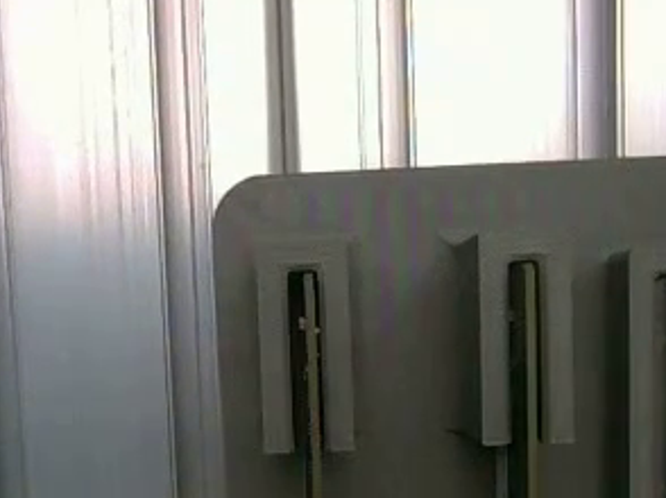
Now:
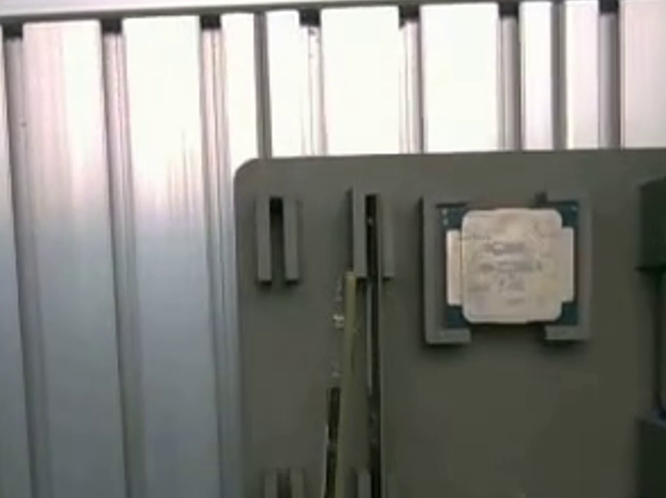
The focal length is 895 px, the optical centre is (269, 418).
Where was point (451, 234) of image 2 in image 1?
out of view
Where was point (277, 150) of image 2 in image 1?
[308, 142]
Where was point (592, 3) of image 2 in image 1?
out of view
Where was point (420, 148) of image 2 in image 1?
[608, 146]
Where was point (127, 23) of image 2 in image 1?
out of view
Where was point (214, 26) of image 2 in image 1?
out of view
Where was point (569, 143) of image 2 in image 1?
out of view
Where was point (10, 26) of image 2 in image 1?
out of view
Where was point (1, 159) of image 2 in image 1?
out of view
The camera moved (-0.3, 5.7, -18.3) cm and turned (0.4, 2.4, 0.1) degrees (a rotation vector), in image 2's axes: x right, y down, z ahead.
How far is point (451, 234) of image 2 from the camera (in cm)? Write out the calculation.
Match in image 1: out of view, so can't triangulate
Estimated depth: about 34.0 cm
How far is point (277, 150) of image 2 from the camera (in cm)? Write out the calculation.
Match in image 1: (308, 142)
Lens distortion: small
Without the rotation = (308, 142) rotated by (-0.4, -2.4, -0.1) degrees = (270, 149)
Parallax in x = 270 - 277 = -7 px, too small to triangulate
Estimated depth: about 35.7 cm
